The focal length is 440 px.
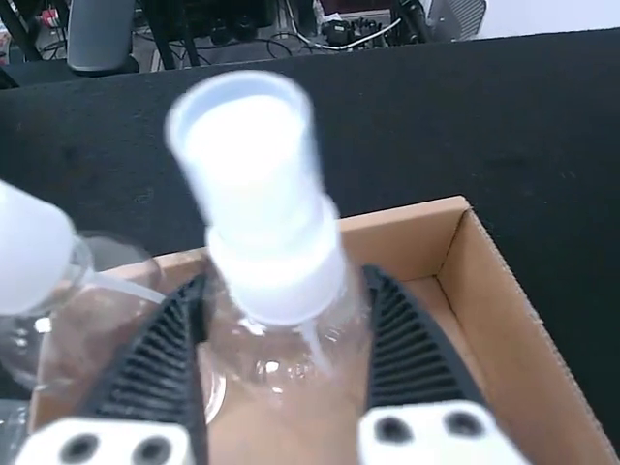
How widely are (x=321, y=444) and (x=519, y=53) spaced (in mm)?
250

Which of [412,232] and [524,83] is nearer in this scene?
[412,232]

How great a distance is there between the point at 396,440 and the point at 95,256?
75 millimetres

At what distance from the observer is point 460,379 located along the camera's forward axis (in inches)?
3.48

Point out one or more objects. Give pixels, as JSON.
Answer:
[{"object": "capped bottle", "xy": [257, 195]}]

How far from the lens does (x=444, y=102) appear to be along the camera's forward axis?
25.4cm

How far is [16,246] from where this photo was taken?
0.075 metres

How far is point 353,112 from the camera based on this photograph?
0.252 meters

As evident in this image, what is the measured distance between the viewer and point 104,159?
230 mm

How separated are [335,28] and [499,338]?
1.559 m

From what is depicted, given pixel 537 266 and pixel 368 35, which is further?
pixel 368 35

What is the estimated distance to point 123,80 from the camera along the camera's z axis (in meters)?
0.262

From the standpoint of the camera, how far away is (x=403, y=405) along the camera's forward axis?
86mm

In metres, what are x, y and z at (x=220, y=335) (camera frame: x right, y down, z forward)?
(-0.021, 0.028, 0.111)

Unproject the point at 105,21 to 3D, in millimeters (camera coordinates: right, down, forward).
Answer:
(-237, -244, 524)

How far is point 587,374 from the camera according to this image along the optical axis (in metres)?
0.171

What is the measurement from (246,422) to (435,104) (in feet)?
0.637

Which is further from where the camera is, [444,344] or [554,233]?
[554,233]
